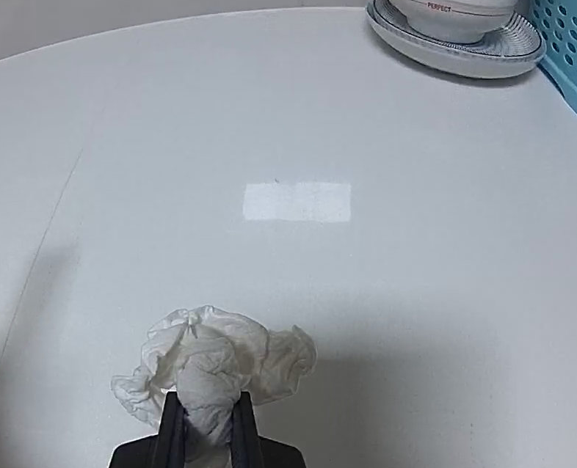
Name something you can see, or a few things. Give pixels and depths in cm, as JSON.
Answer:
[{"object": "white table", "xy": [421, 274], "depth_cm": 26.6}]

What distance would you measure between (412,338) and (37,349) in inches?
8.90

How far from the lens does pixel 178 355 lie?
12.7 cm

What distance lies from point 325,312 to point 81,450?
157 mm

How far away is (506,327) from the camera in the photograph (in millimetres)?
241

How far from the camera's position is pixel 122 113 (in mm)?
393

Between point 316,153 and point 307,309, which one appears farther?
point 316,153

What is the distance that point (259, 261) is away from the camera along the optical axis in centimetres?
27.7

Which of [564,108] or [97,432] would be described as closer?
[97,432]

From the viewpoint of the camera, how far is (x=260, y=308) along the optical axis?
25.6cm

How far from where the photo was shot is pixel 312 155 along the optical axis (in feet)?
1.10

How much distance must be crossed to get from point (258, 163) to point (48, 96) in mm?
278

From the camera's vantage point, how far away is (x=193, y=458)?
4.30 inches

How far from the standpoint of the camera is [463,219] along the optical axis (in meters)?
0.29

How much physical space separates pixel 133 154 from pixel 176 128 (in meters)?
0.04

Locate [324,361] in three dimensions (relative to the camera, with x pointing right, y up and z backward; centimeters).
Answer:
(2.0, -6.7, -23.4)

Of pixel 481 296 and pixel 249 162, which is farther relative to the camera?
pixel 249 162

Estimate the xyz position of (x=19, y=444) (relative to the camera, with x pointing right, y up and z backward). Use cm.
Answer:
(-15.2, -11.8, -20.5)
